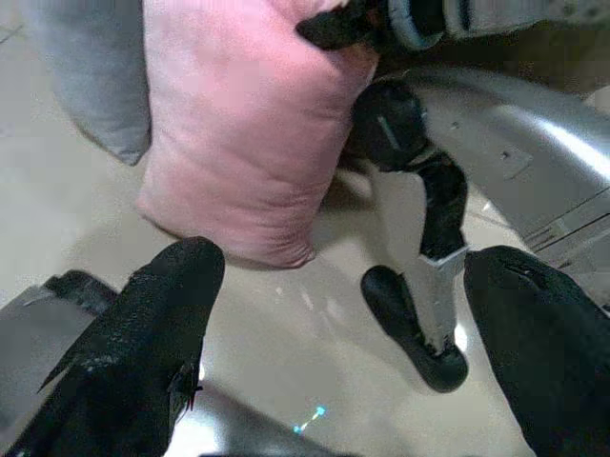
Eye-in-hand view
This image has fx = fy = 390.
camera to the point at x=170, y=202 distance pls 52.2 centimetres
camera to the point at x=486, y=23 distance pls 23.8 centimetres
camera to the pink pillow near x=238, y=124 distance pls 40.1 centimetres
